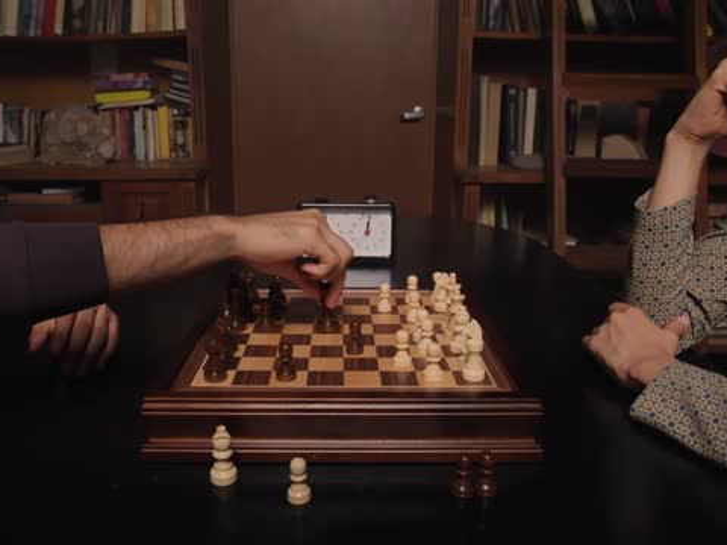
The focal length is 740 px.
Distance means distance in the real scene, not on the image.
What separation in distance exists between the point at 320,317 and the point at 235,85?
9.52ft

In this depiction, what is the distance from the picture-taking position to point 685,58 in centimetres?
324

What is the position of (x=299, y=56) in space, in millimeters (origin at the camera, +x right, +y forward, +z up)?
(-335, 3839, 1120)

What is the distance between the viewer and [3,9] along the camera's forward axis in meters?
3.41

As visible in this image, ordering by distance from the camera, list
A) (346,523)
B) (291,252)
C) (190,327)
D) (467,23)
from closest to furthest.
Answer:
(346,523), (291,252), (190,327), (467,23)

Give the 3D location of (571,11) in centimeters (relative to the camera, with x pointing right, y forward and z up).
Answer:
(92, 332, 116)

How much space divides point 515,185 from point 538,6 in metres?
0.82

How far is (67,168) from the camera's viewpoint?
133 inches

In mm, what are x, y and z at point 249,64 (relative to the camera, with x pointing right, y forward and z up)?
(-596, 3842, 1084)

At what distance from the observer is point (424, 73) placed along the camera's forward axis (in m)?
3.88

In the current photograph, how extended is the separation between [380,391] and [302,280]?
12.1 inches

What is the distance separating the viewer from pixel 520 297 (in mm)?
1537

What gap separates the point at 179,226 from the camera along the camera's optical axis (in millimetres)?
960

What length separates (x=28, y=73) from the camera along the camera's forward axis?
380 cm

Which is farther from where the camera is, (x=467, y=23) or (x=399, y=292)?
(x=467, y=23)

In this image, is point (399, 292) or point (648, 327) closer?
point (648, 327)

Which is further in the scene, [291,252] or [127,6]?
[127,6]

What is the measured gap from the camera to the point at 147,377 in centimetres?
107

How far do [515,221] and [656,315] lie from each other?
232 cm

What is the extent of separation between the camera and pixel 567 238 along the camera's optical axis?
3.51 metres

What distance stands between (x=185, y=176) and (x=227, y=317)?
2225mm

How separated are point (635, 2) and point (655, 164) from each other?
742 mm

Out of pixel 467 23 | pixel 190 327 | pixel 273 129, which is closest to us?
pixel 190 327
